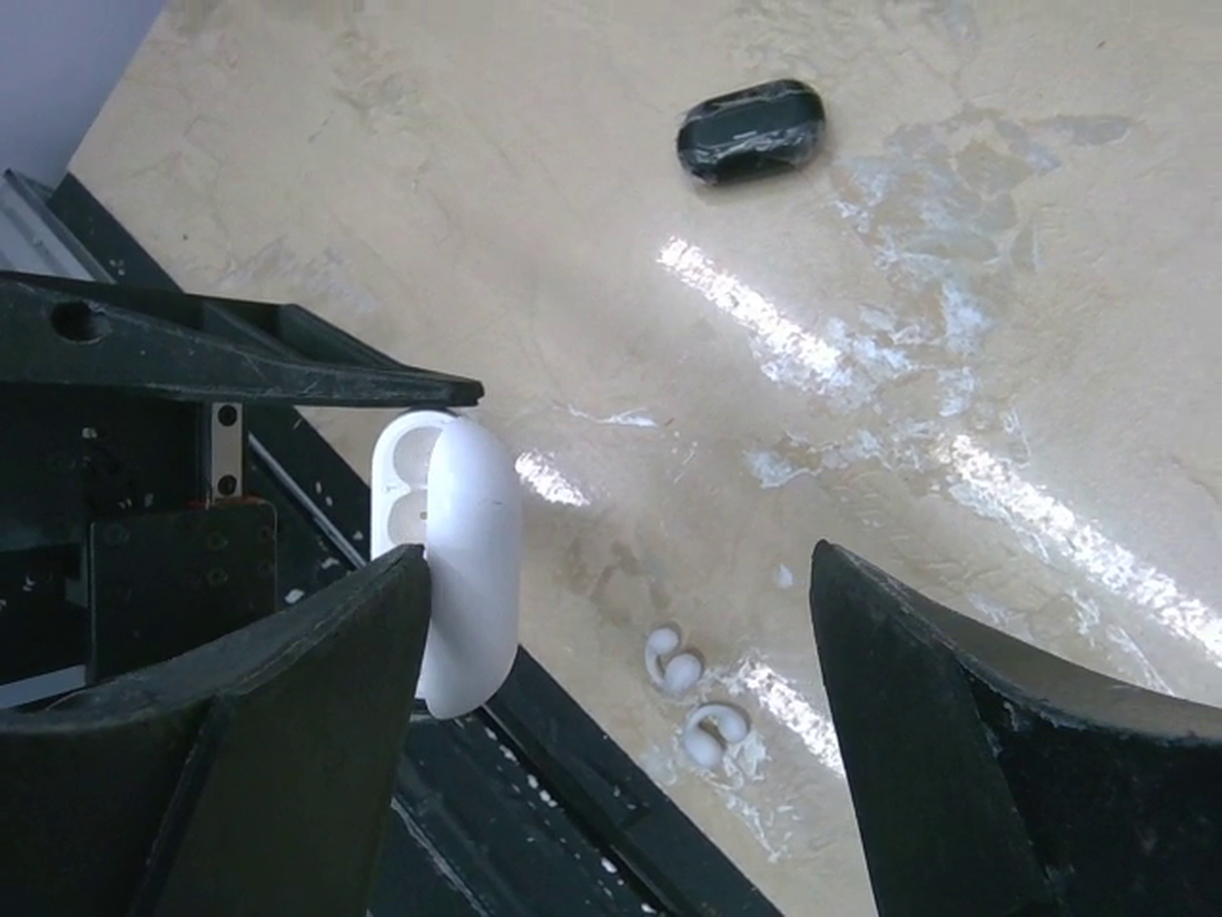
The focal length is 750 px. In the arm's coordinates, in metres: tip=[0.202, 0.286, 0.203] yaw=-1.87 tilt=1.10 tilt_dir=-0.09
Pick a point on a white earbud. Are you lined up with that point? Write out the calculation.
White earbud: at (676, 673)
Spot straight below the gripper: (785, 589)
Gap right in the image ≈ -0.045 m
Gap up in the image ≈ -0.036 m
Image right, in the arm's axes = (cos(yaw), sin(yaw)) = (cos(-1.87), sin(-1.87)) = (-0.295, -0.956)
Image up, in the arm's axes = (-sin(yaw), cos(yaw)) = (0.956, -0.295)
Move = gap right * image right + gap up * image up = -0.045 * (-0.295, -0.956) + (-0.036) * (0.956, -0.295) = (-0.021, 0.054) m
Target = tip + move = (0.202, 0.286) + (-0.021, 0.054) = (0.181, 0.340) m
Length of the move = sqrt((-0.021)^2 + 0.054^2) = 0.058 m
Lined up (within 0.02 m)? 0.058 >= 0.02, so no
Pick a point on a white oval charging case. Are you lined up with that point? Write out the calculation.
White oval charging case: at (443, 488)
Spot straight below the gripper: (785, 589)
Gap right in the image ≈ -0.034 m
Gap up in the image ≈ 0.014 m
Image right, in the arm's axes = (cos(yaw), sin(yaw)) = (cos(-1.87), sin(-1.87)) = (-0.295, -0.956)
Image up, in the arm's axes = (-sin(yaw), cos(yaw)) = (0.956, -0.295)
Move = gap right * image right + gap up * image up = -0.034 * (-0.295, -0.956) + 0.014 * (0.956, -0.295) = (0.023, 0.028) m
Target = tip + move = (0.202, 0.286) + (0.023, 0.028) = (0.225, 0.314) m
Length of the move = sqrt(0.023^2 + 0.028^2) = 0.036 m
Lined up (within 0.02 m)? 0.036 >= 0.02, so no
